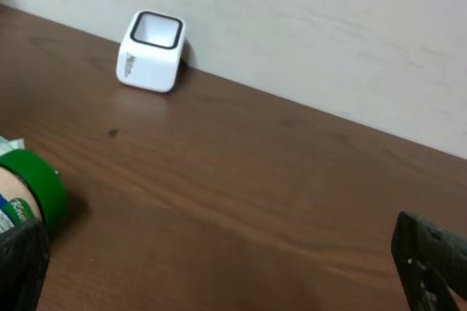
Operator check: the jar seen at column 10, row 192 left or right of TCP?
left

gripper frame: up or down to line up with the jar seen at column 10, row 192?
down

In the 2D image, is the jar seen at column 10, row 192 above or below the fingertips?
above

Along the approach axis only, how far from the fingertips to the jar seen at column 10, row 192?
4.3 in

